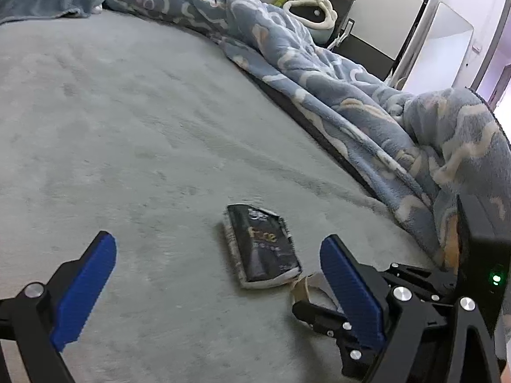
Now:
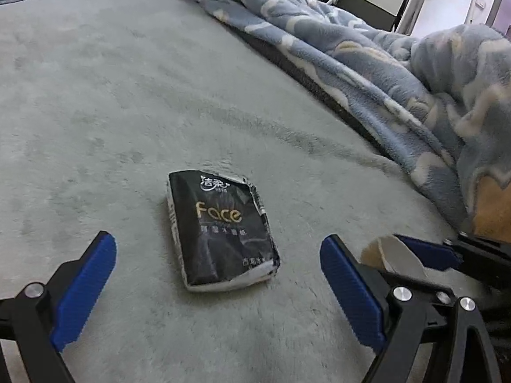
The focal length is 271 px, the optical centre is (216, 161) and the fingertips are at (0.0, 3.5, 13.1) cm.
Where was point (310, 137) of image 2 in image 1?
[318, 181]
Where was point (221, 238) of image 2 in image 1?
[266, 251]
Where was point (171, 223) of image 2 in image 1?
[229, 241]
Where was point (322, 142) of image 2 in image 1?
[327, 186]
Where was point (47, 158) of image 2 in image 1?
[104, 182]
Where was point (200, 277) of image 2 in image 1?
[255, 276]
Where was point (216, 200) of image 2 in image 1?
[260, 226]
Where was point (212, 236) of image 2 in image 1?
[261, 249]
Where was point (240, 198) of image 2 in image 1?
[274, 225]
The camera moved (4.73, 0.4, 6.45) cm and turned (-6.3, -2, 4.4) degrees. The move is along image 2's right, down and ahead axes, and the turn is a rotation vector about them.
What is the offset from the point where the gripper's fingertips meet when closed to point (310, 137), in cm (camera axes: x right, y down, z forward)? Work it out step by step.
Same point in image 1: (318, 181)
Lens distortion: too large to triangulate
Depth by eye ≈ 25.6 cm
Right of the camera ≈ 9.4 cm
Down from the camera ≈ -2.4 cm
Offset = (right, down, depth) − fingertips = (9.4, -2.4, 25.6) − (0.0, 3.5, 13.1) = (9.4, -5.9, 12.5) cm
Between the fingers? no
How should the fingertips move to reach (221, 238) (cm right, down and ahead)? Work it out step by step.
Same point in image 1: (266, 251)
Lens distortion: small
With the camera's turn undone = (266, 251) rotated by (6.3, 2, -4.4) degrees = (280, 215)
Parallax in x = 280 − 221 = 59 px
Pixels from centre = 280 − 216 = 64 px
Depth = (focal length × move right − pixels from centre × move ahead) ÷ parallax = (271 × 4.73 − 64 × 6.45) ÷ 59 = (1281.83 − 412.8) ÷ 59 = 869.03 ÷ 59 = 14.7 cm
Right of the camera = (x − centre x) × depth ÷ focal length = (221 − 216) × 14.7 ÷ 271 = 0.3 cm
Down from the camera = (y − centre y) × depth ÷ focal length = (238 − 161) × 14.7 ÷ 271 = 4.2 cm
Offset = (right, down, depth) − fingertips = (0.3, 4.2, 14.7) − (0.0, 3.5, 13.1) = (0.3, 0.7, 1.6) cm
Between the fingers? maybe
